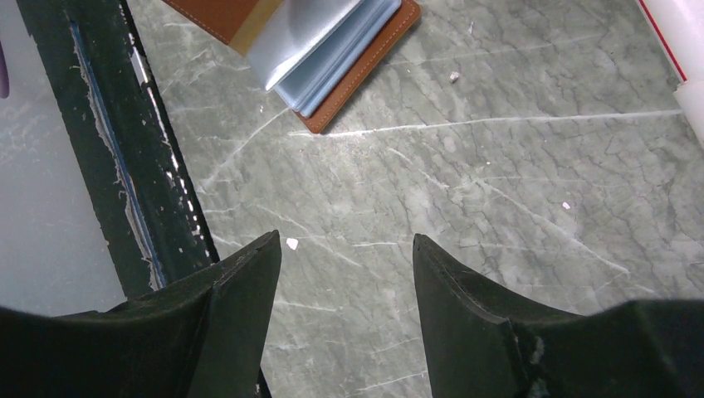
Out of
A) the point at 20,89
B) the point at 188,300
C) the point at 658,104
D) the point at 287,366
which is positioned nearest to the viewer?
the point at 188,300

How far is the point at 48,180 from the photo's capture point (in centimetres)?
37.3

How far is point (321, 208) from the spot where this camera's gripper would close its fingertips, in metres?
0.112

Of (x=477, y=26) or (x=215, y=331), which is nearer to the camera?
(x=215, y=331)

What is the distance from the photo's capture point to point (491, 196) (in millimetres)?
215

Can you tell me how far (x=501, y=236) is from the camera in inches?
8.46

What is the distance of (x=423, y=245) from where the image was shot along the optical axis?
0.128 metres

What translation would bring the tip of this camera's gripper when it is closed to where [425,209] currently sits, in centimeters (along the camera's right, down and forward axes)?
(4.9, -1.1, 8.2)

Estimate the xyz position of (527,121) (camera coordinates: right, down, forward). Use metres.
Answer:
(0.097, -0.043, 0.205)

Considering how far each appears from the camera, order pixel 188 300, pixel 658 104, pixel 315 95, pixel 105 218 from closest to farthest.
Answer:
pixel 188 300 → pixel 658 104 → pixel 315 95 → pixel 105 218

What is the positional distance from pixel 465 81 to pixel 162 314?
7.94 inches

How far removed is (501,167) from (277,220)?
0.162 metres

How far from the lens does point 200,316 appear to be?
0.075 meters

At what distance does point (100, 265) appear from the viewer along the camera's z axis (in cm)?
35.2

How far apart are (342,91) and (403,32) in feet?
0.170

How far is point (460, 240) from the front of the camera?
0.736 feet

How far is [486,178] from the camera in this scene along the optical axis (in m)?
0.215

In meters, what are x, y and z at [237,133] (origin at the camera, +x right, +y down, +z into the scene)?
(-0.094, -0.050, 0.281)

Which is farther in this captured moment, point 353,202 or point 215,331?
point 353,202

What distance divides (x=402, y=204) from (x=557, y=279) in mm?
101

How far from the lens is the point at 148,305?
2.97 inches

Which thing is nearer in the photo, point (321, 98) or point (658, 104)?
point (658, 104)

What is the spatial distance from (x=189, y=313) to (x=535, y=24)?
22.0 centimetres

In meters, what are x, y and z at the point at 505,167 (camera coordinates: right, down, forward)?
(0.086, -0.017, 0.211)

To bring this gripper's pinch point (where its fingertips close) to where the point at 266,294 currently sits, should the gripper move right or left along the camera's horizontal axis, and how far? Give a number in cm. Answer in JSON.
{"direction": "left", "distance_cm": 2.6}

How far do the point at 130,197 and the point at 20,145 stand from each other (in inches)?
7.09

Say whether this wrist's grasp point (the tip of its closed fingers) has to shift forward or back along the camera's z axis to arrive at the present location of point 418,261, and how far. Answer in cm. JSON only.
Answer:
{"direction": "back", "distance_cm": 1.8}
